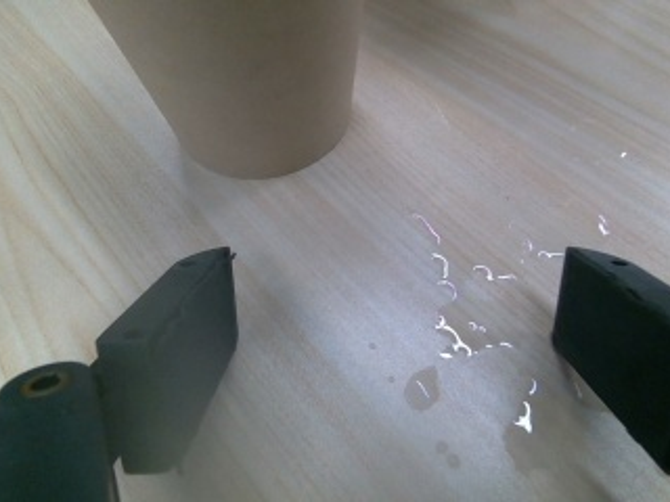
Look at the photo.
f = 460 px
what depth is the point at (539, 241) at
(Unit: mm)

114 mm

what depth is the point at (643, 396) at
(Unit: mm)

66 mm

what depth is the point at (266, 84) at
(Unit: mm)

97 mm

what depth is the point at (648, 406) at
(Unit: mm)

65 mm

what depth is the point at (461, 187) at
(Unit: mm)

124 mm

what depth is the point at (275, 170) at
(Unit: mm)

125 mm

